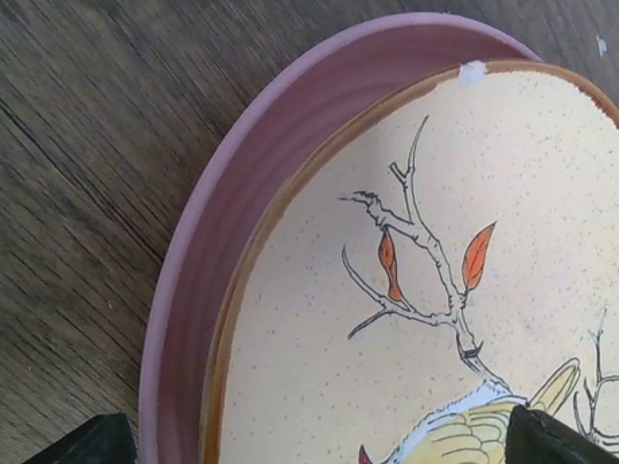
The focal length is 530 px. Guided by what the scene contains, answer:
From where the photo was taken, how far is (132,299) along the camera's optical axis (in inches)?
4.88

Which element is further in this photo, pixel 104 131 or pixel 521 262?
pixel 521 262

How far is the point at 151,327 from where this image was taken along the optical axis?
0.118m

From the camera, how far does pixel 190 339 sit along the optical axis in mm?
122

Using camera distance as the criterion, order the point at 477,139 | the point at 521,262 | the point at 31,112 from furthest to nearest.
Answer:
the point at 521,262 > the point at 477,139 > the point at 31,112

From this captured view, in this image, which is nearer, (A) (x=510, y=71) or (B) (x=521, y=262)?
(A) (x=510, y=71)

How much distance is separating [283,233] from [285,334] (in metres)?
0.020

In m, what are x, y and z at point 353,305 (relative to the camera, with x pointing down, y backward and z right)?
(0.017, -0.119, 0.010)

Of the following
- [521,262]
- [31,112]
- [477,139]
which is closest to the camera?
[31,112]

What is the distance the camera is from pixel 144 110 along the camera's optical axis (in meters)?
0.127

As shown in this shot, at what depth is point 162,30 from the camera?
130 mm

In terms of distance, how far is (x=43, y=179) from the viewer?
114 mm

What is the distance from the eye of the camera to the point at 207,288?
125mm

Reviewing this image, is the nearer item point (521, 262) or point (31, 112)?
point (31, 112)

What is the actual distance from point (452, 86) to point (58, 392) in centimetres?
11.3

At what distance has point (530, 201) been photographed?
15.5cm

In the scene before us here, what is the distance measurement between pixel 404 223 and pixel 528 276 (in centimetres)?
5.8

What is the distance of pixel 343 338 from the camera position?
117 mm

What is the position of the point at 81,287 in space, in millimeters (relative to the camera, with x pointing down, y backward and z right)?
(12, -118, -51)

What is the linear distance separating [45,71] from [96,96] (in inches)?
0.44

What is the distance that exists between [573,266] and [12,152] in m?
0.164

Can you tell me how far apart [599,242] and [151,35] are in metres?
0.152

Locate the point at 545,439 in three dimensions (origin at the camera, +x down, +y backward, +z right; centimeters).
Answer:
(3.1, -7.7, 3.5)
